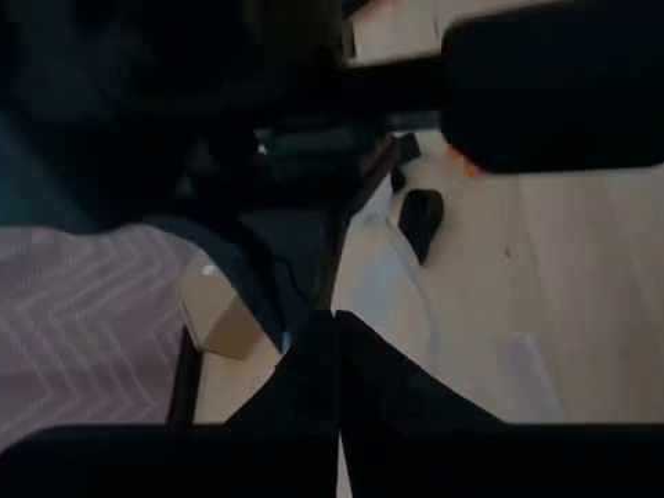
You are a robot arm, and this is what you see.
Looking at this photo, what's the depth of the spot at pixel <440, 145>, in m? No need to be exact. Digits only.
0.35
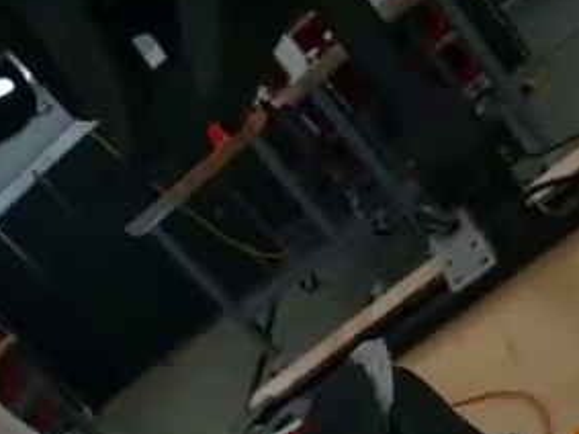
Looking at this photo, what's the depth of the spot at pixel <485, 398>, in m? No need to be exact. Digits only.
0.47
